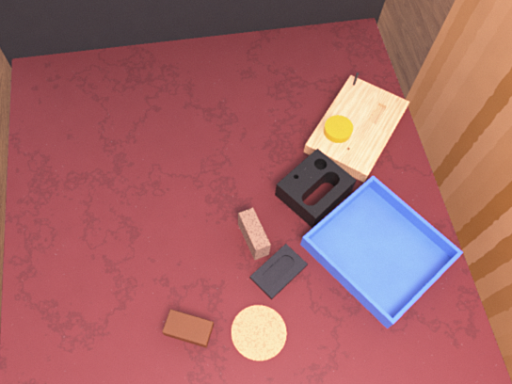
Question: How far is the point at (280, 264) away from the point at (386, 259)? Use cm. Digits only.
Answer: 17.9

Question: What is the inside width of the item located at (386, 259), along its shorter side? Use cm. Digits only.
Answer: 16.5

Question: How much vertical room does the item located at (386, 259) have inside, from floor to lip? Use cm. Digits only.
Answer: 2.6

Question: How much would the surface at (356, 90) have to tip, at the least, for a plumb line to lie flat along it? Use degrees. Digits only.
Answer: 90

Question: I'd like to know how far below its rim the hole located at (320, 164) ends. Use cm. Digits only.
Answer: 1.9

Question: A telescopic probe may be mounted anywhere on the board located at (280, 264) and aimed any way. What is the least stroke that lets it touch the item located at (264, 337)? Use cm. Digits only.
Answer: 1.4

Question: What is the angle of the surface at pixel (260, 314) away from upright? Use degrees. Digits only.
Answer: 90

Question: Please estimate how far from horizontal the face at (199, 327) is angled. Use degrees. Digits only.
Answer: 0

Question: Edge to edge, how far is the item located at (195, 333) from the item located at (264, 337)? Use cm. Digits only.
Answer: 2.9

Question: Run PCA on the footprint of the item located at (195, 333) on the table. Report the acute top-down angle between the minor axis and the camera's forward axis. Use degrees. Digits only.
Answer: 15

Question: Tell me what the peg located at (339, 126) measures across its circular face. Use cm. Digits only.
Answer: 5.3

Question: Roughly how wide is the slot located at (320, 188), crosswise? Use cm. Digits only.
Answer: 2.9

